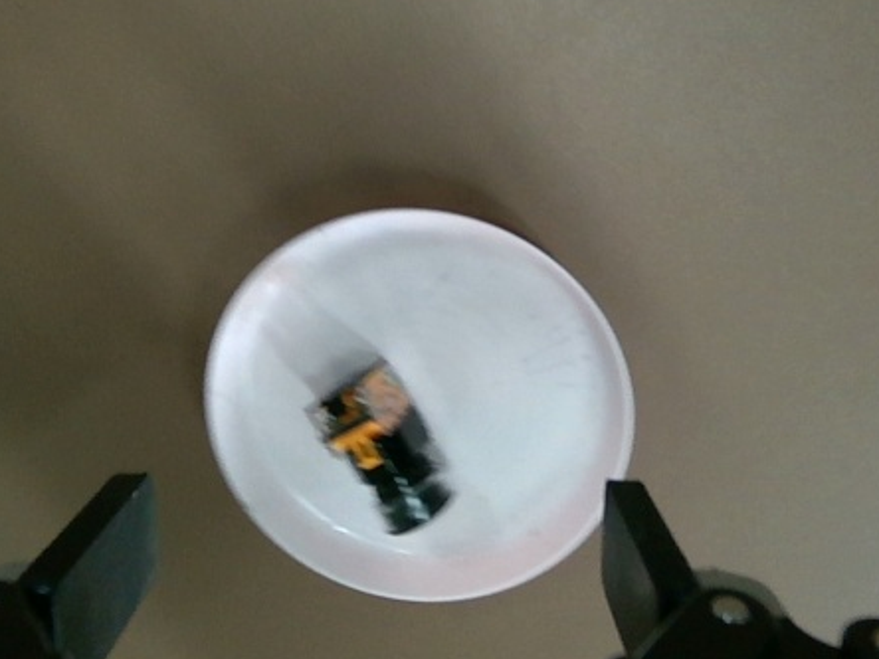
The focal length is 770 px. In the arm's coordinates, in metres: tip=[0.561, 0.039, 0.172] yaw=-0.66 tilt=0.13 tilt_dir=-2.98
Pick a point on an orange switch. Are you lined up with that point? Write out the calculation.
Orange switch: pixel (381, 444)
Going straight down, the gripper lands at: (441, 273)
Error right in the image ≈ -0.024 m
Error up in the image ≈ -0.064 m
Image right, in the arm's axes = (cos(yaw), sin(yaw)) = (cos(-0.66), sin(-0.66)) = (0.790, -0.613)
Image up, in the arm's axes = (-sin(yaw), cos(yaw)) = (0.613, 0.790)
Move = error right × image right + error up × image up = -0.024 × (0.790, -0.613) + (-0.064) × (0.613, 0.790) = (-0.058, -0.036) m
Target = tip + move = (0.561, 0.039) + (-0.058, -0.036) = (0.503, 0.003) m
Distance to move = √((-0.058)² + (-0.036)²) = 0.068 m
Lined up (within 0.02 m)? 0.068 ≥ 0.02, so no
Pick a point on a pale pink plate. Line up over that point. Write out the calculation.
Pale pink plate: pixel (531, 333)
Going straight down, the gripper lands at: (441, 273)
Error right in the image ≈ 0.039 m
Error up in the image ≈ -0.028 m
Image right, in the arm's axes = (cos(yaw), sin(yaw)) = (cos(-0.66), sin(-0.66)) = (0.790, -0.613)
Image up, in the arm's axes = (-sin(yaw), cos(yaw)) = (0.613, 0.790)
Move = error right × image right + error up × image up = 0.039 × (0.790, -0.613) + (-0.028) × (0.613, 0.790) = (0.014, -0.046) m
Target = tip + move = (0.561, 0.039) + (0.014, -0.046) = (0.575, -0.007) m
Distance to move = √(0.014² + (-0.046)²) = 0.048 m
Lined up before the move (within 0.02 m)? 0.048 ≥ 0.02, so no
